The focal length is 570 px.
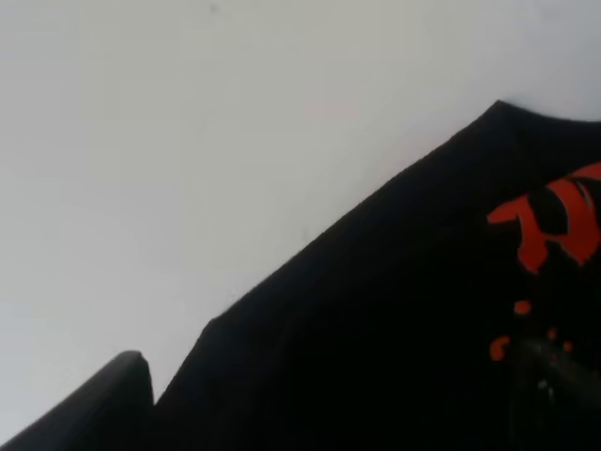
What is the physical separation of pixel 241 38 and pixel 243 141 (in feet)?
0.142

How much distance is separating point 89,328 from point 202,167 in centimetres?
7.5

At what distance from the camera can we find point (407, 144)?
0.730 ft

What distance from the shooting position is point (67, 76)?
0.772 feet

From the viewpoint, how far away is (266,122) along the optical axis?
229 mm

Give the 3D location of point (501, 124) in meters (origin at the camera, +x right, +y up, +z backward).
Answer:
(0.073, 0.039, -0.214)

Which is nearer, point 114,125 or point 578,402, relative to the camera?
point 578,402

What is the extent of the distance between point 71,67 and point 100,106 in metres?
0.021

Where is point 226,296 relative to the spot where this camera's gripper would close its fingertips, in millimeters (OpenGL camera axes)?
(-34, 4, -94)

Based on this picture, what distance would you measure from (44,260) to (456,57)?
0.180 metres

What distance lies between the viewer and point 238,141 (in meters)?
0.228

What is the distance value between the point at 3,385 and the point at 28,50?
0.133 metres

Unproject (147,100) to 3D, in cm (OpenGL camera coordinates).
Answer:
(-6.4, 5.2, -23.3)

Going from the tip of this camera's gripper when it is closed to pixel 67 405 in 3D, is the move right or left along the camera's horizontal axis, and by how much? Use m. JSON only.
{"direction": "left", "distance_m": 0.044}

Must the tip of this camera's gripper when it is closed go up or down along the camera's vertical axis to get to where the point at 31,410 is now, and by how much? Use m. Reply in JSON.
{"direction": "down", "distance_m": 0.036}

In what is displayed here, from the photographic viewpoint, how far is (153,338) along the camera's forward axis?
21.6 centimetres

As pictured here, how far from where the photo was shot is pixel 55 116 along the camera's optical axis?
0.763ft

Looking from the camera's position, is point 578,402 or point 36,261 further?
point 36,261

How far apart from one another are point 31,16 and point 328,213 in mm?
149

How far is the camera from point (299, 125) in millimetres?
227

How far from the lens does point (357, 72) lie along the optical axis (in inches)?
9.01

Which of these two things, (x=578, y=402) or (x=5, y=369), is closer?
(x=578, y=402)

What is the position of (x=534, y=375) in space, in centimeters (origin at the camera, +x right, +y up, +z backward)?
(4.4, -2.8, -11.0)

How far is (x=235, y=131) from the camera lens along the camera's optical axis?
0.752ft

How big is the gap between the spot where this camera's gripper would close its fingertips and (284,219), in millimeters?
104
